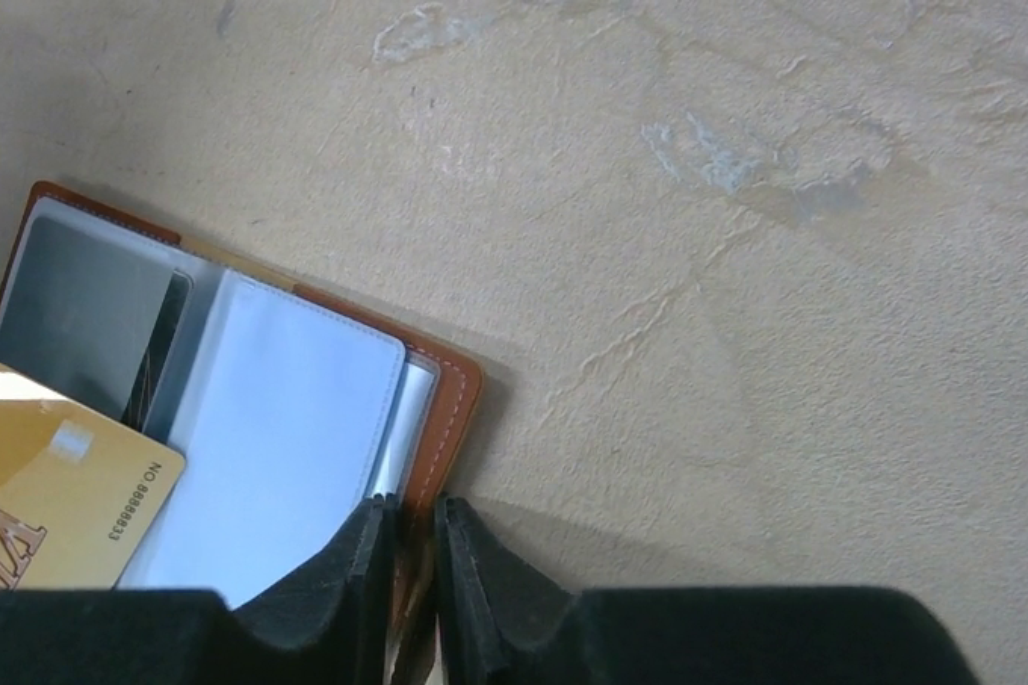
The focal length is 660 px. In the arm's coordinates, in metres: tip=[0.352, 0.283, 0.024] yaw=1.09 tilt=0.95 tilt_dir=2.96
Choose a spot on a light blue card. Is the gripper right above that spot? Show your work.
Light blue card: at (277, 439)
Going straight down, the gripper lands at: (421, 487)
Error right in the picture ≈ -0.037 m
Error up in the picture ≈ 0.011 m
Picture right, in the arm's axes = (cos(yaw), sin(yaw)) = (cos(1.09), sin(1.09)) = (0.462, 0.887)
Picture up, in the arm's axes = (-sin(yaw), cos(yaw)) = (-0.887, 0.462)
Move = error right × picture right + error up × picture up = -0.037 × (0.462, 0.887) + 0.011 × (-0.887, 0.462) = (-0.027, -0.028) m
New position = tip + move = (0.352, 0.283) + (-0.027, -0.028) = (0.325, 0.255) m
Distance to move = √((-0.027)² + (-0.028)²) = 0.039 m
Lined up (within 0.02 m)? 0.039 ≥ 0.02, so no
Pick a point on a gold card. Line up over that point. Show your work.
Gold card: at (21, 514)
Going straight down, the gripper lands at: (421, 487)
Error right in the picture ≈ -0.102 m
Error up in the picture ≈ -0.009 m
Picture right, in the arm's axes = (cos(yaw), sin(yaw)) = (cos(1.09), sin(1.09)) = (0.462, 0.887)
Picture up, in the arm's axes = (-sin(yaw), cos(yaw)) = (-0.887, 0.462)
Move = error right × picture right + error up × picture up = -0.102 × (0.462, 0.887) + (-0.009) × (-0.887, 0.462) = (-0.039, -0.095) m
New position = tip + move = (0.352, 0.283) + (-0.039, -0.095) = (0.313, 0.188) m
Distance to move = √((-0.039)² + (-0.095)²) = 0.103 m
Lined up before moving (within 0.02 m)? 0.103 ≥ 0.02, so no
